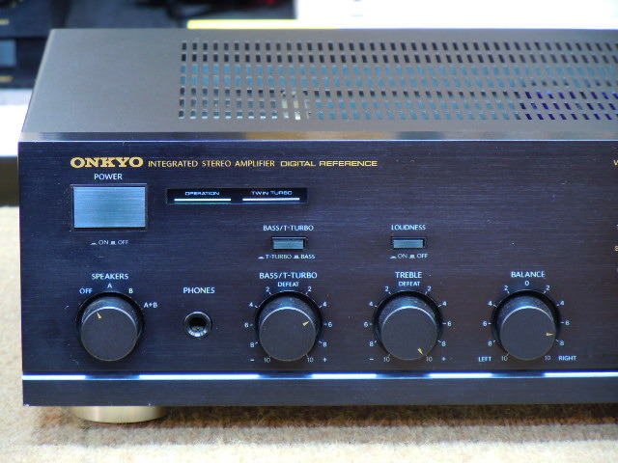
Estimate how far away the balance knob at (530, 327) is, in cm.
147.3
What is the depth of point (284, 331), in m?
1.46
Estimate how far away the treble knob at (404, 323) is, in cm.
147.2
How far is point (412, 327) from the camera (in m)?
1.46
